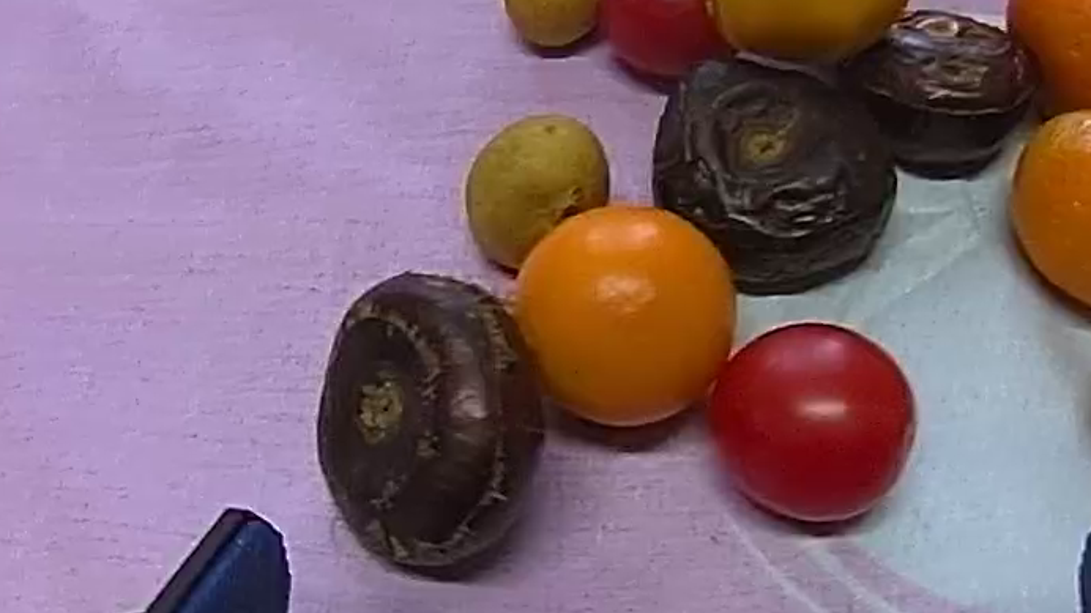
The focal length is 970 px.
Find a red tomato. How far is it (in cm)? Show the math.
Position in the image: (814, 412)
Edges: (715, 387), (905, 454)
Apparent size = √((905 − 715)² + (454 − 387)²) = 201 px
Real size ≈ 3.0 cm
Depth = focal length × real size ÷ apparent size = 970 × 3.0 ÷ 201 = 14.5 cm
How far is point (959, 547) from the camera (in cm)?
14.7
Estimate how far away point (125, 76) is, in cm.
21.0
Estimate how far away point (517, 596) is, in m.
0.141
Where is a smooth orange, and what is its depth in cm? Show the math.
Position in the image: (620, 298)
Edges: (594, 210), (663, 418)
Apparent size = √((663 − 594)² + (418 − 210)²) = 219 px
Real size ≈ 3.3 cm
Depth = focal length × real size ÷ apparent size = 970 × 3.3 ÷ 219 = 14.6 cm
